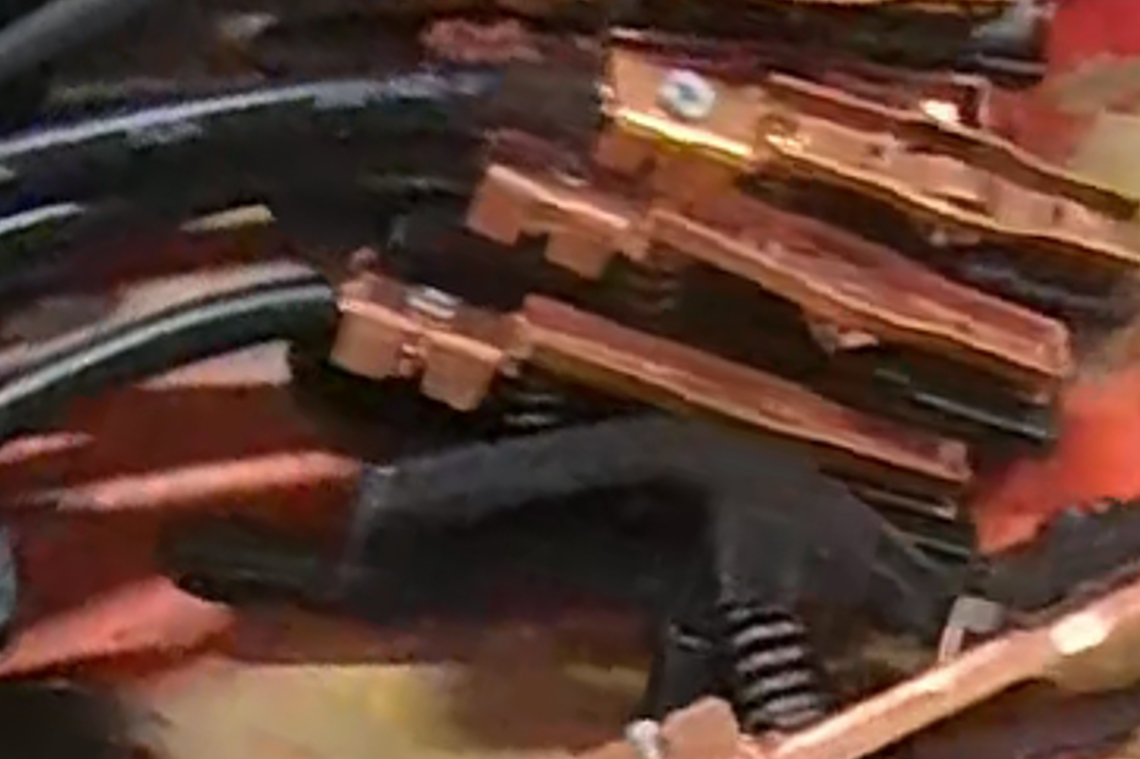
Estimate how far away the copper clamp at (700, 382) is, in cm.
26.5
